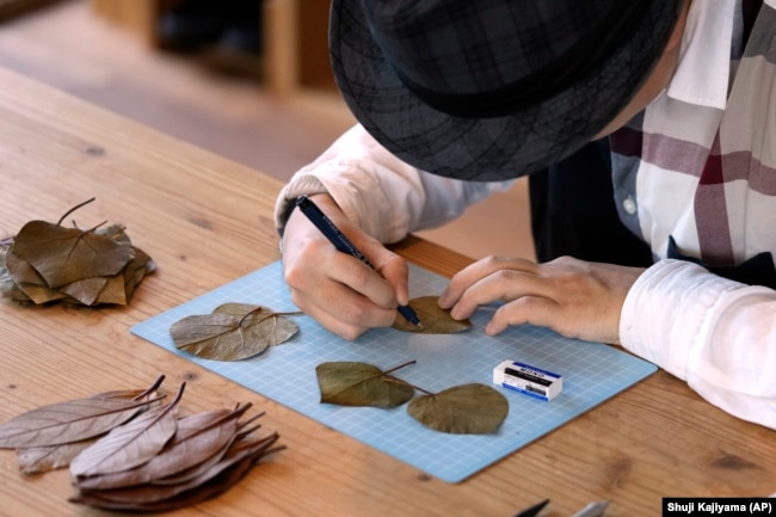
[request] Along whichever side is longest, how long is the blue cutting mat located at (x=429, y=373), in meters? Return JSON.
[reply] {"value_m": 0.34}
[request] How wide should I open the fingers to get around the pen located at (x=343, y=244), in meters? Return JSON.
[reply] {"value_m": 0.01}
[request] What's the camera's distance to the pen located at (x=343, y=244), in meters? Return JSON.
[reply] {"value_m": 1.41}
